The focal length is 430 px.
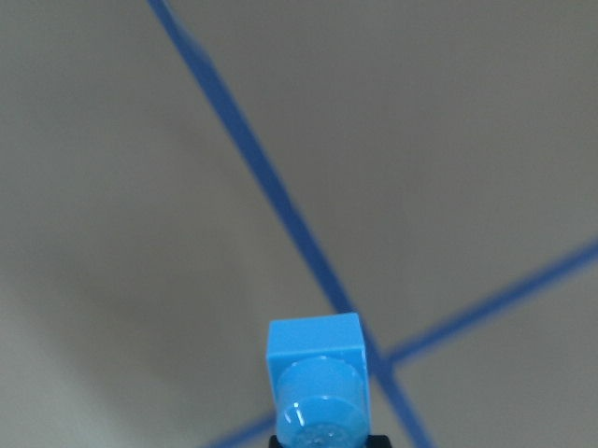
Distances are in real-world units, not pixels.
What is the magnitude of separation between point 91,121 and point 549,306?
229mm

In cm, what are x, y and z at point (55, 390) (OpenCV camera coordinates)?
(-12.5, 8.5, 22.3)

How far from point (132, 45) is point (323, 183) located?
0.318 feet

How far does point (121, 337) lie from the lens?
0.21m

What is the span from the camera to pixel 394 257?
0.20 meters

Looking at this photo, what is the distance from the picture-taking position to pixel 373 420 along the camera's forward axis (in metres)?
0.23

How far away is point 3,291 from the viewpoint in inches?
8.16

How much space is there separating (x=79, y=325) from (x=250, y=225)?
0.326 feet

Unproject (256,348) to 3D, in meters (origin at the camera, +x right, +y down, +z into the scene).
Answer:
(-0.021, 0.061, 0.217)

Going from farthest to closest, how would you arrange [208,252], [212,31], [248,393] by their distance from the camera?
[248,393], [208,252], [212,31]

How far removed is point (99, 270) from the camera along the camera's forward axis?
8.04 inches

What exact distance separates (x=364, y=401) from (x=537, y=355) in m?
0.14

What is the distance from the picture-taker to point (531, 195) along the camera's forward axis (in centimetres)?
19.8

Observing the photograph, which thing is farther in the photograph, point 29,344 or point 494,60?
point 29,344

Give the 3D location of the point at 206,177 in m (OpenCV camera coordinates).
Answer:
(-0.041, -0.021, 0.191)

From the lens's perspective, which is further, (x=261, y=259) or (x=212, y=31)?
(x=261, y=259)

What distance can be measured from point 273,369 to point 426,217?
10.2 centimetres

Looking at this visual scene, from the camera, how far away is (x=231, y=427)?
0.23 meters

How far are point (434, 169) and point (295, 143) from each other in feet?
0.20

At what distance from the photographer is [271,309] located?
21.2 centimetres

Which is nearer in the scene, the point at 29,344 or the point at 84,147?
the point at 84,147

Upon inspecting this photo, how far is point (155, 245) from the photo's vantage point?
201mm

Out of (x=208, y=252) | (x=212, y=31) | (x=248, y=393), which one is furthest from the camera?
(x=248, y=393)
